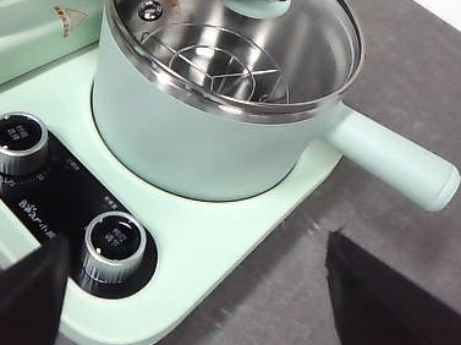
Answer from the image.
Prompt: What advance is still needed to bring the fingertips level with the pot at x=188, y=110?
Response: Still 16.4 cm.

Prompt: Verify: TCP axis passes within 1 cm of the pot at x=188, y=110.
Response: No.

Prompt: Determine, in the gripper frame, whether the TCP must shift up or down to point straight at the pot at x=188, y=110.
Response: Move down.

